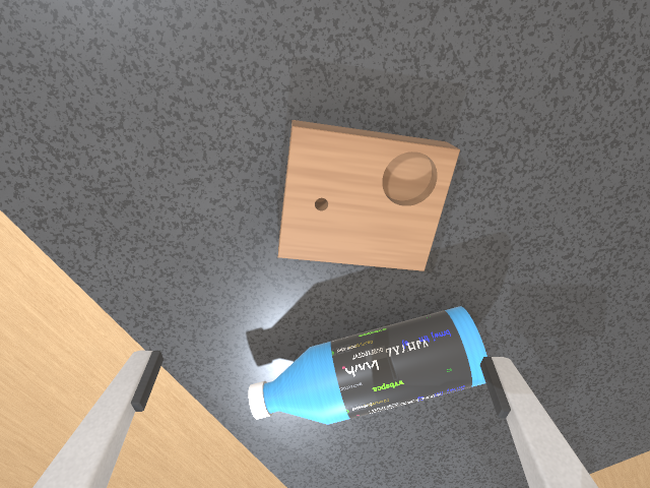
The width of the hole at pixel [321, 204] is 10 millimetres.
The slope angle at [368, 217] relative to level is 0°.
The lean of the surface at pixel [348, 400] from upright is 76°.
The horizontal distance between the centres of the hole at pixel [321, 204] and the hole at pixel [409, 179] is 65 millimetres.
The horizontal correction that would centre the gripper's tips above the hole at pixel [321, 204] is 23 millimetres.
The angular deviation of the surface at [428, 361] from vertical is 52°.
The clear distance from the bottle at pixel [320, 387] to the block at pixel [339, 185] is 49 millimetres.
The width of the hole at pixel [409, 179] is 40 millimetres.
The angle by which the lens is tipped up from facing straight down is 27°.
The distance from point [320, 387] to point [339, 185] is 163 millimetres.
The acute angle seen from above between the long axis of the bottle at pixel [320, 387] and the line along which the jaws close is 16°.
